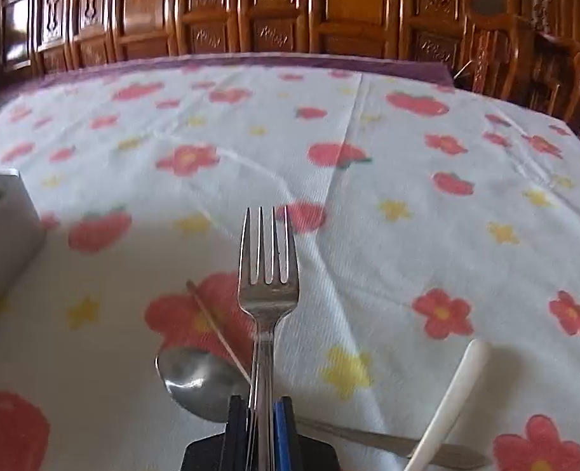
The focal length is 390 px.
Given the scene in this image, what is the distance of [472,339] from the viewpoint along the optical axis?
0.599 ft

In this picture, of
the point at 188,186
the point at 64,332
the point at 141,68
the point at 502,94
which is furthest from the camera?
the point at 141,68

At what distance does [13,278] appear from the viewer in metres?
0.217

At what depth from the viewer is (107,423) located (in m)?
0.146

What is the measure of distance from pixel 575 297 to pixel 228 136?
318 mm

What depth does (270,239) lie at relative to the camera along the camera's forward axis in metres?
0.189

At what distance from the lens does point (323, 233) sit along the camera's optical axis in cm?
24.6

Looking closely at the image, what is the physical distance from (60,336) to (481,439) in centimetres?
22.0

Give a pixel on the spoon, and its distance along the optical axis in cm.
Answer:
[197,381], 14.8 cm

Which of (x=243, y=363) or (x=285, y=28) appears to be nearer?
(x=243, y=363)

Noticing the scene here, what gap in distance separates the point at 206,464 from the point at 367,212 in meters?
0.211

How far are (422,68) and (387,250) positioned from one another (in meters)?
0.931

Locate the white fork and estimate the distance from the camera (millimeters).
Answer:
(446, 412), 152 millimeters

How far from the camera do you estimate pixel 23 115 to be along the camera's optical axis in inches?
20.92

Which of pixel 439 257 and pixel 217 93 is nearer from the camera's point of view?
pixel 439 257

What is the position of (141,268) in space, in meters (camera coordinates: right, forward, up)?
(-0.089, 0.224, -0.018)

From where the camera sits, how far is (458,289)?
0.210 m

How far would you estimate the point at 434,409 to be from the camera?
153mm

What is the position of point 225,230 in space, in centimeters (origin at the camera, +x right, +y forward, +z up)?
(-4.1, 25.0, 0.3)
